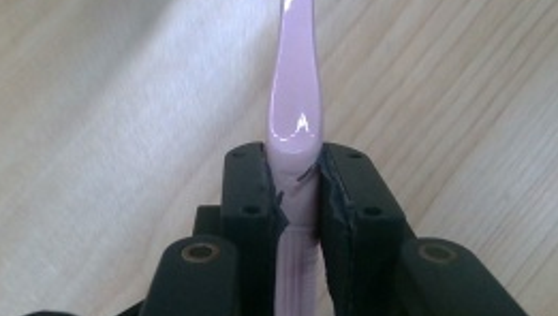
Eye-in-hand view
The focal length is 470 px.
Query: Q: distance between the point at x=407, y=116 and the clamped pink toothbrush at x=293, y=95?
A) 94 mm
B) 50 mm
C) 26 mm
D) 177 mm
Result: A
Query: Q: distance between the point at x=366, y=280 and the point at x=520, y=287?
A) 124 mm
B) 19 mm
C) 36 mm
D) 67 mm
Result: A
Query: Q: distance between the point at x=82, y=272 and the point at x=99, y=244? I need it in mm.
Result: 12 mm
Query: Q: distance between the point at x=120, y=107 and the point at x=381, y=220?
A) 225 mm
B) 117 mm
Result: B
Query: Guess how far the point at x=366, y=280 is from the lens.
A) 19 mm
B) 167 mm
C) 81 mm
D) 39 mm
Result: C
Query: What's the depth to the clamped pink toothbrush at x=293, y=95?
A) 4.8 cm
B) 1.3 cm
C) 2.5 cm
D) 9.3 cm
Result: D
